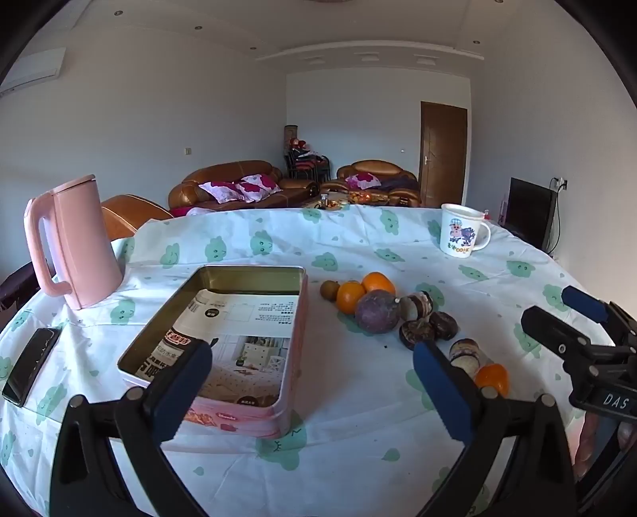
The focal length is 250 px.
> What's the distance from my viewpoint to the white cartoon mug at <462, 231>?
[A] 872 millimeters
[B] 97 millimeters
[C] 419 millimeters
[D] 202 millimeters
C
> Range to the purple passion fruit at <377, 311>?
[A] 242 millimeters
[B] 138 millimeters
A
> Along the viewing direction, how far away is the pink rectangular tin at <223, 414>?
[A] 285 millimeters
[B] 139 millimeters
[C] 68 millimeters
B
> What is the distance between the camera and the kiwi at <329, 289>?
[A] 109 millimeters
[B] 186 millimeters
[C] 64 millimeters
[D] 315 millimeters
D
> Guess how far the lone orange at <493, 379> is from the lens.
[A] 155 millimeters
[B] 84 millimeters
A
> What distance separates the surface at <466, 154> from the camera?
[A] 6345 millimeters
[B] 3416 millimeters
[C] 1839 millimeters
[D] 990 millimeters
B
